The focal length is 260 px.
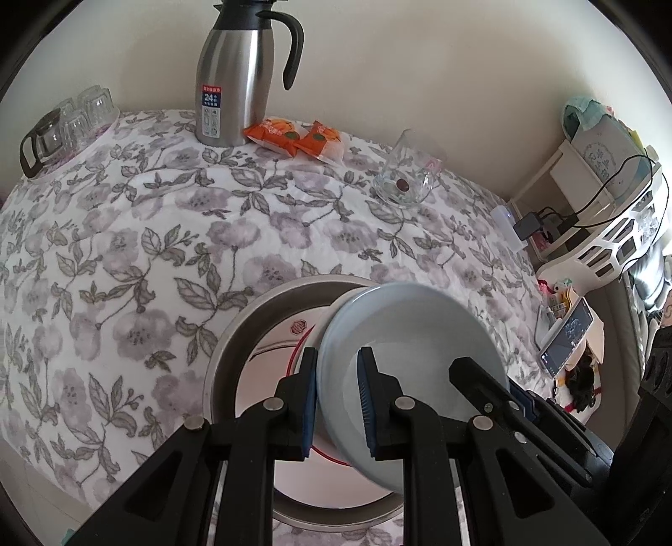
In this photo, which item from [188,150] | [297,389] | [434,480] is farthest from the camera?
[188,150]

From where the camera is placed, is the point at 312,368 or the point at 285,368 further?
the point at 285,368

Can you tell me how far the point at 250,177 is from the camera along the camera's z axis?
1.092ft

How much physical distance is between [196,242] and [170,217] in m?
0.06

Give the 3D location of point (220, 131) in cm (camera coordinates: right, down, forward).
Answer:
(-18.7, -25.7, 33.4)

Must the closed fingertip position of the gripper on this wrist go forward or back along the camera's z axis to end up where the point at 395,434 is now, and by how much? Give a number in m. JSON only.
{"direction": "back", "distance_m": 0.064}

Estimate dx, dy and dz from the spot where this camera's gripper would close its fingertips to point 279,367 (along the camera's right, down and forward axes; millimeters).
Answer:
(-47, 33, 80)

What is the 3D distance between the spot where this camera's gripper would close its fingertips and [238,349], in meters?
0.10

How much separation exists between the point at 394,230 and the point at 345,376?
28.9 cm

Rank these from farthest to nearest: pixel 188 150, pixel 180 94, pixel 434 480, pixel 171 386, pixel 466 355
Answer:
1. pixel 180 94
2. pixel 188 150
3. pixel 171 386
4. pixel 466 355
5. pixel 434 480

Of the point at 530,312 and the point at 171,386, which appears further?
the point at 530,312

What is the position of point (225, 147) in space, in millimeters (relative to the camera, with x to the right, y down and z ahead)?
(-185, -240, 362)

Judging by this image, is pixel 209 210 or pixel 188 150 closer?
pixel 209 210

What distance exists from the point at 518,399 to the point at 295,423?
130 mm

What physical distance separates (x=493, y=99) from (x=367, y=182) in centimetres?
39.7

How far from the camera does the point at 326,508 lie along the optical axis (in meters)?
0.15

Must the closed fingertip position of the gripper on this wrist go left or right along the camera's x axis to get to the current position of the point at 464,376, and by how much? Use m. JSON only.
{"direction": "right", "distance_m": 0.073}

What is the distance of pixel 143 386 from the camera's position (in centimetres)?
19.3

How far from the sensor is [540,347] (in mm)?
375

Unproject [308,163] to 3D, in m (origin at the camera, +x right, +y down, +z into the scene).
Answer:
(-0.043, -0.208, 0.389)

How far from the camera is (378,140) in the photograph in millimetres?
516

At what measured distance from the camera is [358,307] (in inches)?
5.00

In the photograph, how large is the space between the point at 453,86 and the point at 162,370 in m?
0.69

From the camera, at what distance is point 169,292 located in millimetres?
242

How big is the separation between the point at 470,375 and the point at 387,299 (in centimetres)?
6.5

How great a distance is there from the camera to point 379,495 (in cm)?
16.4

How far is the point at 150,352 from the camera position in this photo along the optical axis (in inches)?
8.25
